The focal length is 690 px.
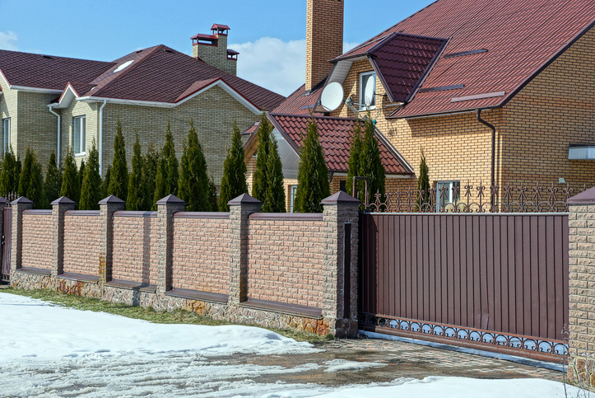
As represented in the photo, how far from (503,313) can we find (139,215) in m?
8.11

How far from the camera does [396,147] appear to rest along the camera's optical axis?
17.5 meters

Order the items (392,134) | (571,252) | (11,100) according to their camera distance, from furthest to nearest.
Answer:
(11,100), (392,134), (571,252)

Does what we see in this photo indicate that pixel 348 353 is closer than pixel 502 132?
Yes

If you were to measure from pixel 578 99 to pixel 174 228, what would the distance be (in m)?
9.41

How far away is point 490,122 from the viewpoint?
14977 millimetres

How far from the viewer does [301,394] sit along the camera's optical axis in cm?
654

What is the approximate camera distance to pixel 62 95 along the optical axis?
2602 centimetres

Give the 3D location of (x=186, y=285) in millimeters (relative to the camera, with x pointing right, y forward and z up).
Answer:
(-2032, 12672, -1581)

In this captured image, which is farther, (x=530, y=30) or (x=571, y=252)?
(x=530, y=30)

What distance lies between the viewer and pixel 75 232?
16.1 meters

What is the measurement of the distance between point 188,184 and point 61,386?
27.8 feet

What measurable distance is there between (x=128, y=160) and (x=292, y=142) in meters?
10.6

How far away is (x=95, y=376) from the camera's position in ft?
24.3

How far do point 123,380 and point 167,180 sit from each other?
9612mm

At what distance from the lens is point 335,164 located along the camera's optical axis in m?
15.9

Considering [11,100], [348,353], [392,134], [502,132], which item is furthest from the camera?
[11,100]

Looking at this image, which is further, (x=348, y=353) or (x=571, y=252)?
(x=348, y=353)

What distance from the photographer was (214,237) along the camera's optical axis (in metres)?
12.1

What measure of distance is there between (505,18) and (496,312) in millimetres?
11432

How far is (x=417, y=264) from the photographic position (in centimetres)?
944

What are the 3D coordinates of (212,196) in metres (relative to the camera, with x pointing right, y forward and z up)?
(-2.04, 16.64, 0.06)

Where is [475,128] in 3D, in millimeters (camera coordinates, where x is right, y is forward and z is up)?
(3934, 15328, 1548)
